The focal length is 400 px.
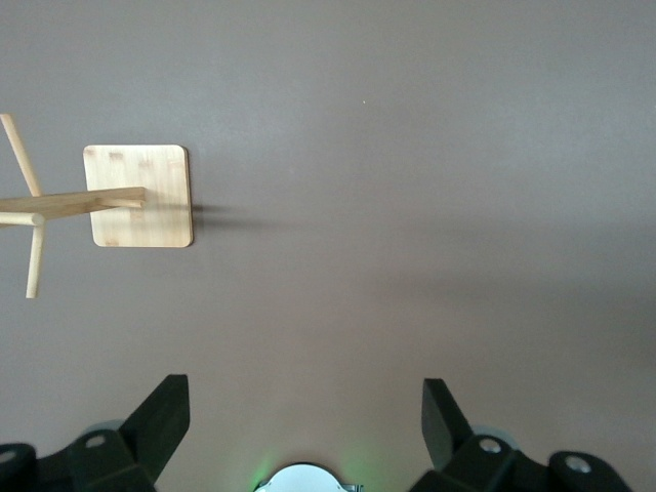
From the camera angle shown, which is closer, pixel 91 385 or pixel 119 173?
pixel 119 173

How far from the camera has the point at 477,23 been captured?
0.570 m

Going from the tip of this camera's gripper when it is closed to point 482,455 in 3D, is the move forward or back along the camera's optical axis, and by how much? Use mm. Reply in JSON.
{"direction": "back", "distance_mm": 62}

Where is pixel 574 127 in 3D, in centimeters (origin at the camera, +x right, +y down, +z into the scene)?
(36.8, -18.6, 59.6)

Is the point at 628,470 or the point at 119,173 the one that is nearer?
the point at 119,173

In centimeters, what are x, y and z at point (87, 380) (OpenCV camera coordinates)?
(-43.2, 23.1, 69.8)

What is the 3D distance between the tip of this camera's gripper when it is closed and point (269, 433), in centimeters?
61.7

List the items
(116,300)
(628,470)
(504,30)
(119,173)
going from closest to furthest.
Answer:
1. (504,30)
2. (119,173)
3. (116,300)
4. (628,470)

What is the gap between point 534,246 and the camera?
633 millimetres

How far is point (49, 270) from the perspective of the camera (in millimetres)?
659

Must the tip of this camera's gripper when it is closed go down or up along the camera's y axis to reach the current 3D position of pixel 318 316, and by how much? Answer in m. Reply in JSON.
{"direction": "down", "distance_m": 0.048}

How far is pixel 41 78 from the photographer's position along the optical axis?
59.8 centimetres

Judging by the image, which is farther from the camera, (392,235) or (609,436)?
(609,436)

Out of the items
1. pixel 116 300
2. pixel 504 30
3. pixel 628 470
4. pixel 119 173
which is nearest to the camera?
pixel 504 30

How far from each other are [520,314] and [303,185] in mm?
414

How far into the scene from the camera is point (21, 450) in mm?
101

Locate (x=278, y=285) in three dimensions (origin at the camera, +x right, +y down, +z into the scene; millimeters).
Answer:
(-87, 58, 655)

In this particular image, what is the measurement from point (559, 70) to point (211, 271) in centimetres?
61.6

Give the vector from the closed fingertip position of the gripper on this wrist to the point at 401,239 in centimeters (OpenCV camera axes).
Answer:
(12.2, -8.0, 47.1)

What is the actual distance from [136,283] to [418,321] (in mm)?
474

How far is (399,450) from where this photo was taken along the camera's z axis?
2.336ft

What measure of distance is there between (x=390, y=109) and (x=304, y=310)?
0.345 meters

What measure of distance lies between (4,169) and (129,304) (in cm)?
28.7

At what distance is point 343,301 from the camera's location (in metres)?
0.658

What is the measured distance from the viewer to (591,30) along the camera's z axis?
0.569 meters

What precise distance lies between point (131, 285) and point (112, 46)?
370 mm

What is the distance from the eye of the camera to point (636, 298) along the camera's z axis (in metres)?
0.646
